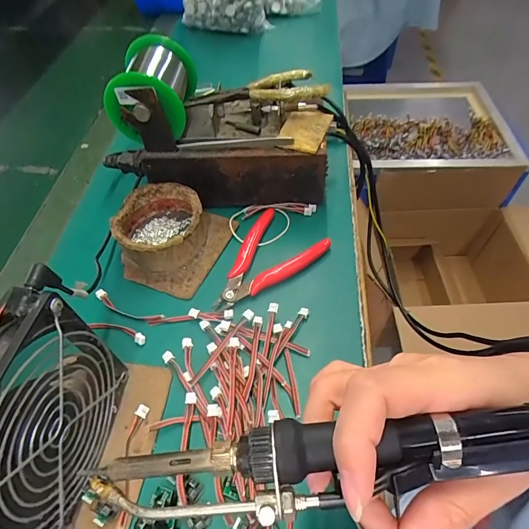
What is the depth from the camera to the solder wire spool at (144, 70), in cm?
34.9
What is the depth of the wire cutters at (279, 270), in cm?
34.9
